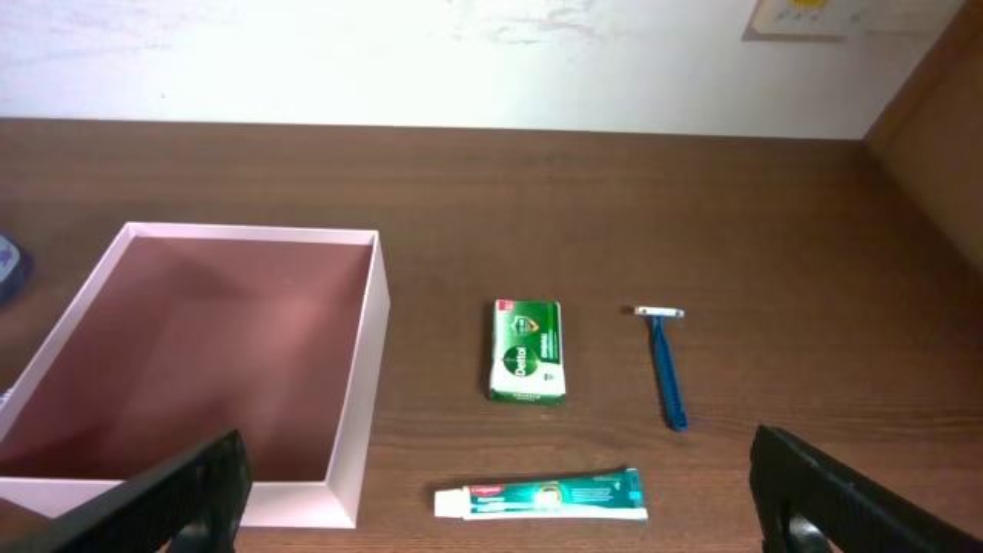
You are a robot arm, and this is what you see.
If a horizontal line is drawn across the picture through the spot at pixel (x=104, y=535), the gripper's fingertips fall above it.
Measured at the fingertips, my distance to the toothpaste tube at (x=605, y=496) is 28.7 cm.
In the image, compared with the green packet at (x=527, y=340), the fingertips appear lower.
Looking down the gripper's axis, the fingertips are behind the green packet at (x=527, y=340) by 27.5 cm.
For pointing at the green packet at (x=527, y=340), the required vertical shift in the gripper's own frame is down.
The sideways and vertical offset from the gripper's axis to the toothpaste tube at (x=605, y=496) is 8.1 cm right and 21.1 cm down.
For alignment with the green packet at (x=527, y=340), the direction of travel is right.
